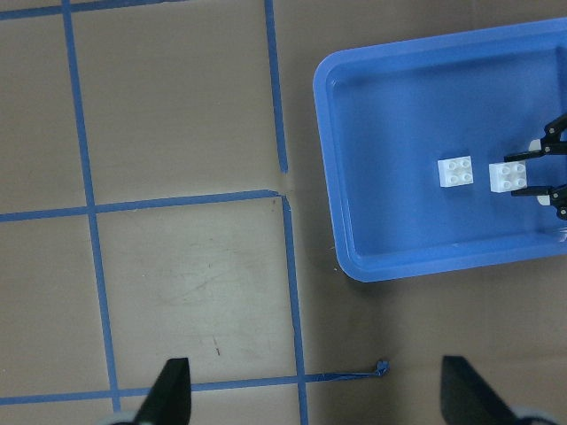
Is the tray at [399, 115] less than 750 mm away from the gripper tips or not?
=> Yes
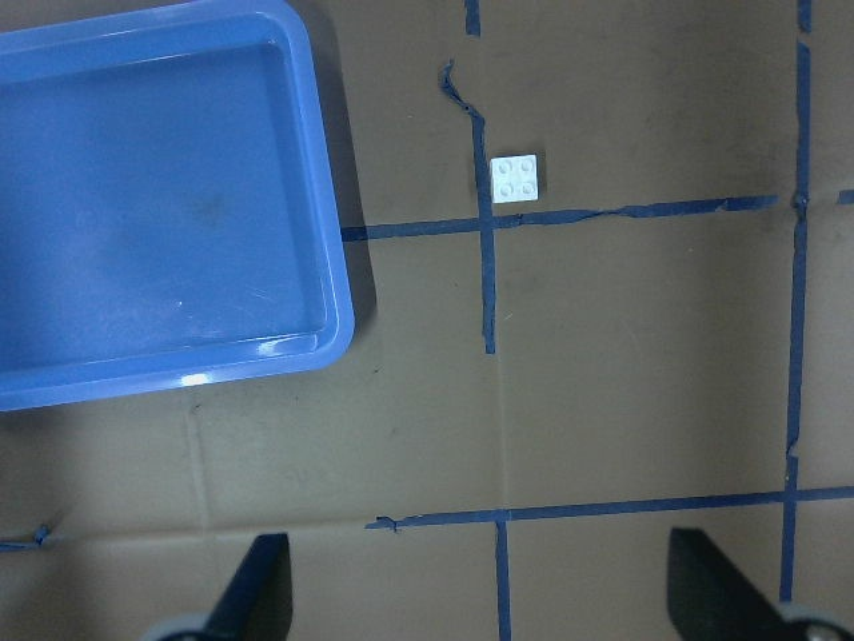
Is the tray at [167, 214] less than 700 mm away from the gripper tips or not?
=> Yes
